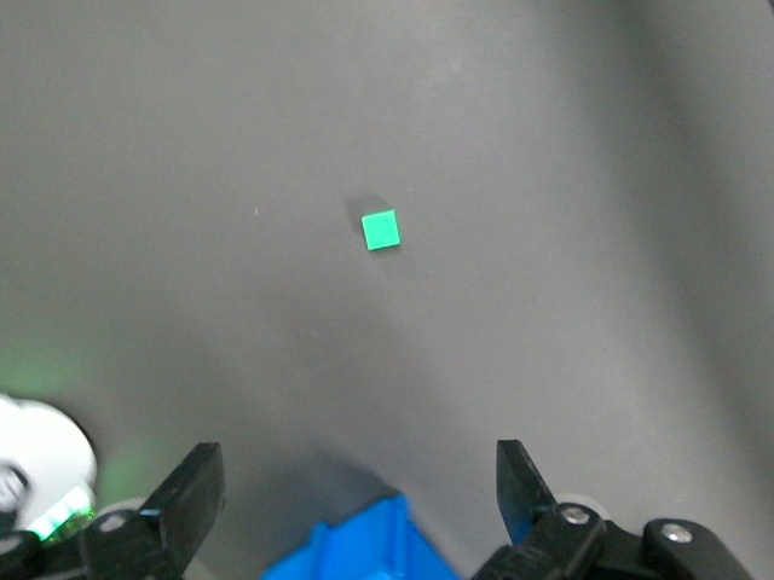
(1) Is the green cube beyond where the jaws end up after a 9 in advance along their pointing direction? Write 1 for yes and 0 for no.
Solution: 1
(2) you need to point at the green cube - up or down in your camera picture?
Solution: up
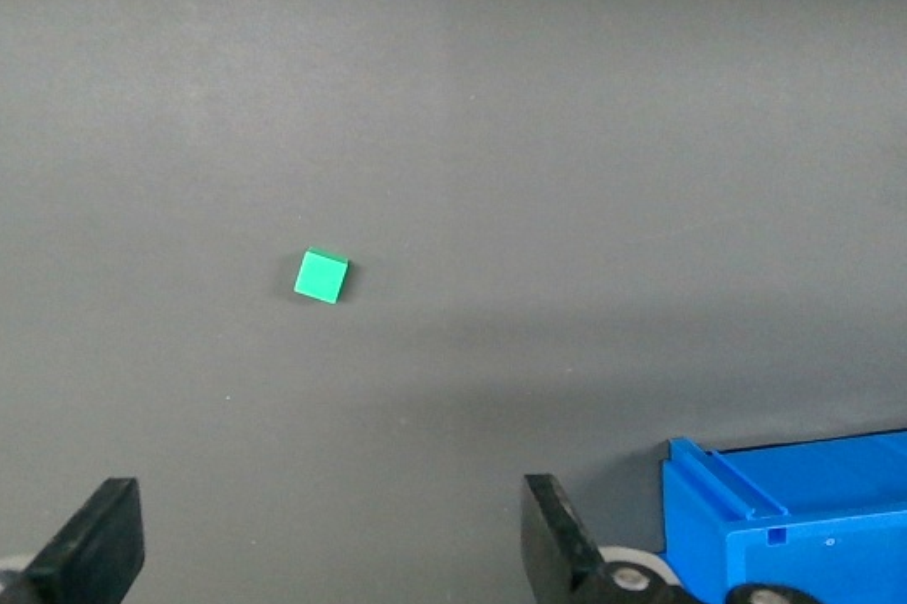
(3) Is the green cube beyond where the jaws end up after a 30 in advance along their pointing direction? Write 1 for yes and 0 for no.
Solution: 0
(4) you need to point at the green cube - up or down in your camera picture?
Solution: up
